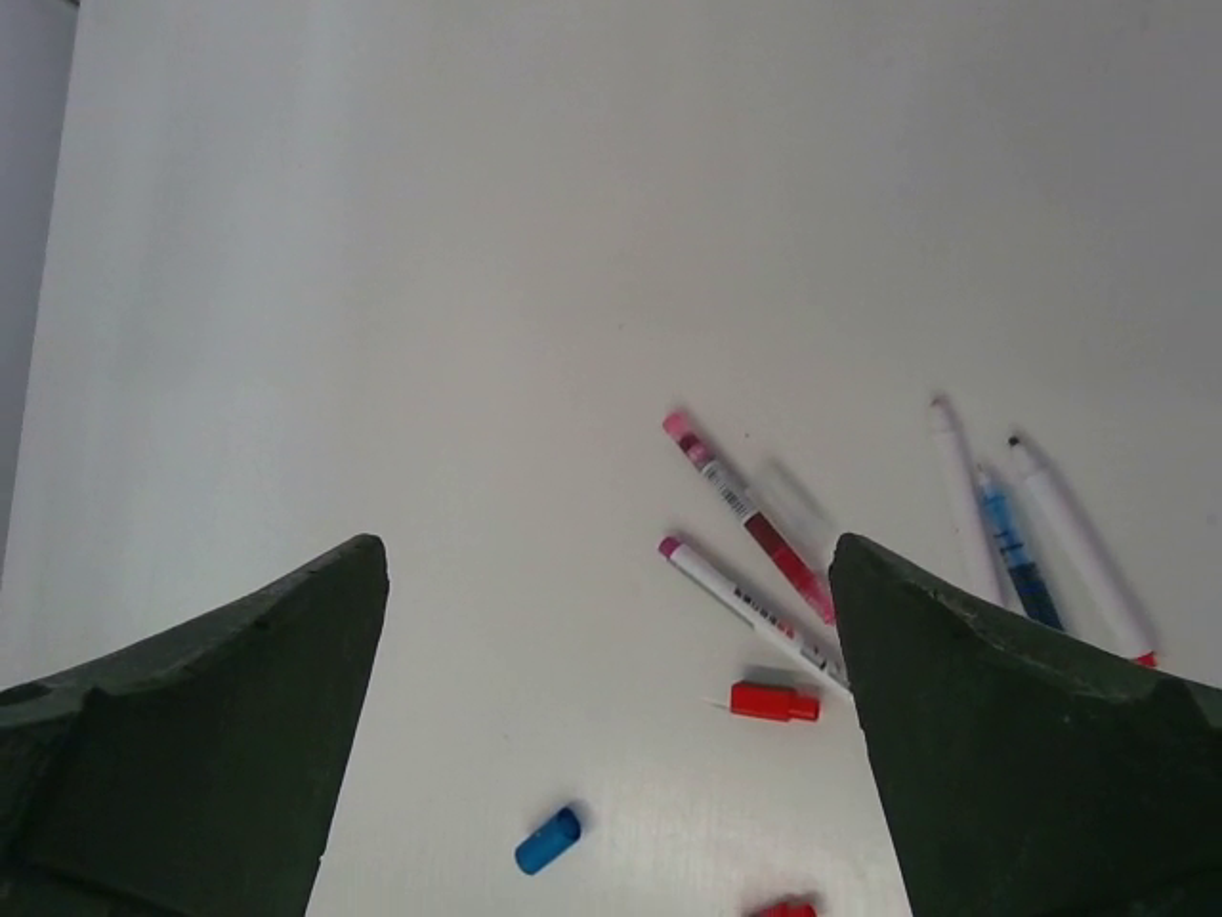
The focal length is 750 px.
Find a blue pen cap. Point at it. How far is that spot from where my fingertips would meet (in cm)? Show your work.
Where the fingertips would meet: at (607, 542), depth ~ 14.9 cm
Blue pen cap: at (558, 831), depth ~ 33.3 cm
Ahead = object depth - fingertip depth = 33.3 - 14.9 = 18.4 cm
Right of the fingertips ~ -2.4 cm
Down from the fingertips ~ 15.1 cm
Distance = sqrt(ahead**2 + right**2 + down**2) = sqrt(18.4**2 + (-2.4)**2 + 15.1**2) = 23.9 cm
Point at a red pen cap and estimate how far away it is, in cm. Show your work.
Position in the image: (766, 702)
Edge pixels: (730, 696), (818, 710)
Size in the image = sqrt((818 - 730)**2 + (710 - 696)**2) = 89 px
Real size ~ 3.5 cm
Distance from the camera = focal length * real size / size in the image = 750 * 3.5 / 89 = 29.5 cm
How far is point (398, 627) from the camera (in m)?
0.40
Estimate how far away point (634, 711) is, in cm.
33.1
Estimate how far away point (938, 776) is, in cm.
10.0
